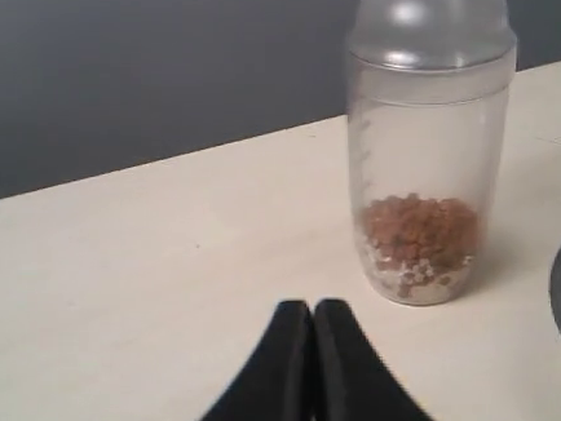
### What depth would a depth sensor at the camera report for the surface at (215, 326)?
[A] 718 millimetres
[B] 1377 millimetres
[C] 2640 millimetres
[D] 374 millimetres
[D] 374 millimetres

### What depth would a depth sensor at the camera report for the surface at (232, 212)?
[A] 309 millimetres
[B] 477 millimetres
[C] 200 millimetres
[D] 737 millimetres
[B] 477 millimetres

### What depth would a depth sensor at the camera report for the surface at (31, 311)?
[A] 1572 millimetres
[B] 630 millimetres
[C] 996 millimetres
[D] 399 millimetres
[D] 399 millimetres

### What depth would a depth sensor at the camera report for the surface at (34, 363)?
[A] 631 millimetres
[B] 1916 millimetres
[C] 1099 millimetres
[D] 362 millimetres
[D] 362 millimetres

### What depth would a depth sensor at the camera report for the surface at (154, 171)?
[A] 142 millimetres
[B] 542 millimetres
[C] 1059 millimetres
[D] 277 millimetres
[B] 542 millimetres

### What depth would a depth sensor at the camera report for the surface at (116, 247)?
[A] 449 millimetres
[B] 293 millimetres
[A] 449 millimetres

